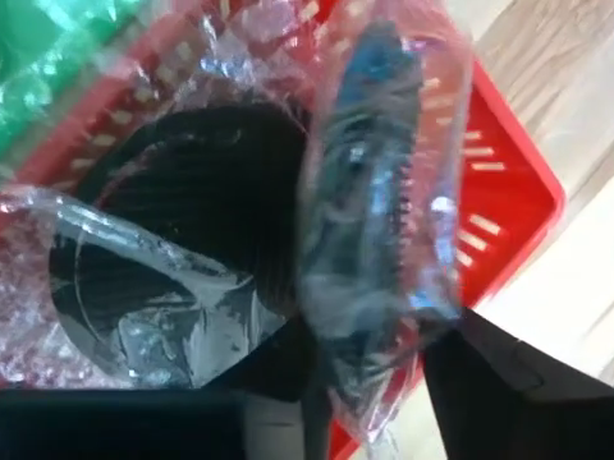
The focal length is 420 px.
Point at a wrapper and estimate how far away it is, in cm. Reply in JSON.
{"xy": [379, 193], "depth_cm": 7.8}
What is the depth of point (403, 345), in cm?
8.0
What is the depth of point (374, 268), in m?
0.077
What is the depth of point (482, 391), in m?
0.068
